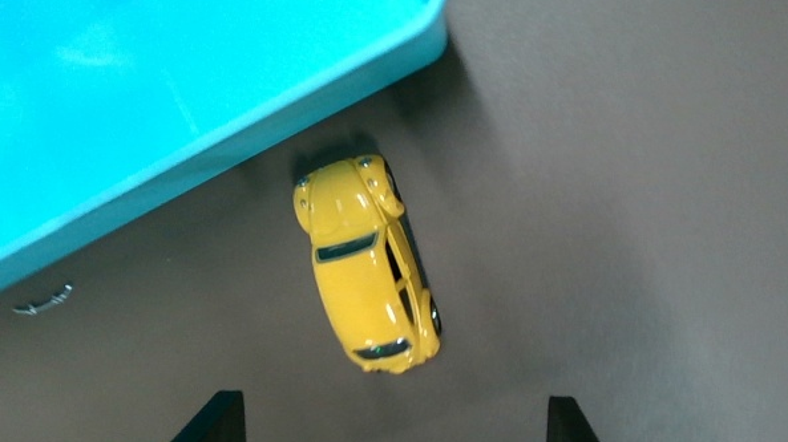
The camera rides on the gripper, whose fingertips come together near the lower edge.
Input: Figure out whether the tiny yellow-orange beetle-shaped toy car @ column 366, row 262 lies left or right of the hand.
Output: Left
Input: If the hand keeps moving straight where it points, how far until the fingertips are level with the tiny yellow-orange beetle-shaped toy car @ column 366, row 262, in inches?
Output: Around 2.7 inches
